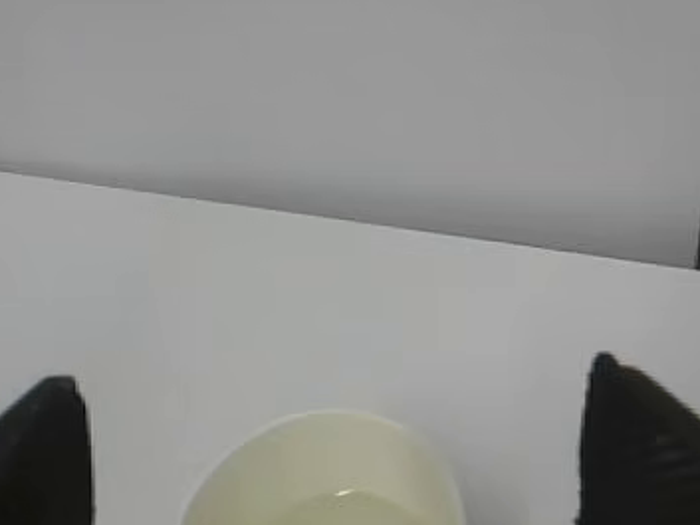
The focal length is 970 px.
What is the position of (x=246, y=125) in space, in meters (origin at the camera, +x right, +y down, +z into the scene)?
(-0.049, -0.066, 0.462)

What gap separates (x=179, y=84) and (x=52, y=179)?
107 millimetres

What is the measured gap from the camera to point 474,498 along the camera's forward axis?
34.5cm

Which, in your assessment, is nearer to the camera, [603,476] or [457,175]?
[603,476]

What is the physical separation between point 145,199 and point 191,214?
3.1 cm

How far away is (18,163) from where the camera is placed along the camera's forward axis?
1.774 feet

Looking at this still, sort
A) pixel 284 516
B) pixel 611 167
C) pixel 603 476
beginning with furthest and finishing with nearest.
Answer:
1. pixel 611 167
2. pixel 284 516
3. pixel 603 476

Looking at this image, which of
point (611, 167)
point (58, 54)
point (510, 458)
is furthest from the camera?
point (58, 54)

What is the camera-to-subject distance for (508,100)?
401 millimetres

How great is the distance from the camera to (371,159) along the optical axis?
0.451 metres

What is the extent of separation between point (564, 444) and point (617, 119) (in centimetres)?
13.2

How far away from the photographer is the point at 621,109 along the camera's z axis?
387 mm

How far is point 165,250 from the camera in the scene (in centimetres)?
46.4

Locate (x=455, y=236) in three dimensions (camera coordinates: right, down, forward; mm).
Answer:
(48, -12, 441)

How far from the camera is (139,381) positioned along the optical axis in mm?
406

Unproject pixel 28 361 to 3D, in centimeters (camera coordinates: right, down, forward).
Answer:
(-13.9, 4.3, 42.4)

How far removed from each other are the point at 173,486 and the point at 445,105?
19.1cm

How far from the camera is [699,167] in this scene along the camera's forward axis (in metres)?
0.394

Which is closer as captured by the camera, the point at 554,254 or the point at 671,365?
the point at 671,365

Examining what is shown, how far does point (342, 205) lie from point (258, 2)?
0.113 meters

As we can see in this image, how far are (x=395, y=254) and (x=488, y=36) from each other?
10.8 centimetres

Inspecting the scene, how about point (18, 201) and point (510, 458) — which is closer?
point (510, 458)

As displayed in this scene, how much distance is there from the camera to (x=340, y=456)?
0.275m
